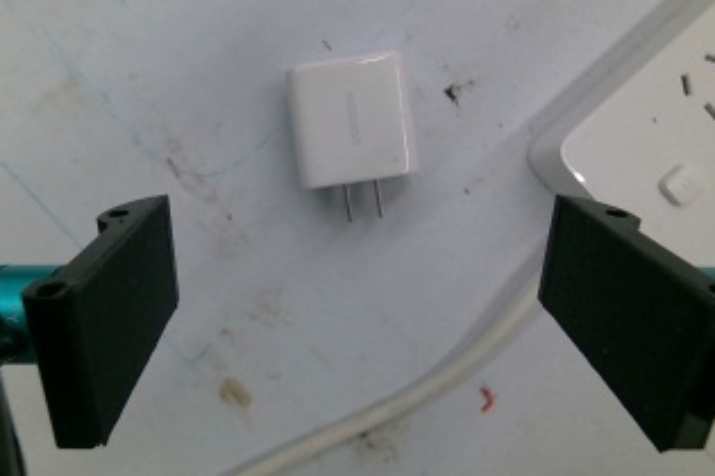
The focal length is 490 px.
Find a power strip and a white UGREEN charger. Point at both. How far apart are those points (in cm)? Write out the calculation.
Power strip: at (682, 150), depth ≈ 18.3 cm
White UGREEN charger: at (346, 91), depth ≈ 18.8 cm
Difference in the image plane ≈ 12.8 cm
Depth difference = 18.8 - 18.3 = 0.5 cm
Straight-line distance = sqrt(difference in the image plane^2 + depth difference^2) = sqrt(12.8^2 + 0.5^2) = 12.8 cm
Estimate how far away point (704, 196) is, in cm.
18.3
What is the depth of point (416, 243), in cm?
21.5
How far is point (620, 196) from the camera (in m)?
0.18
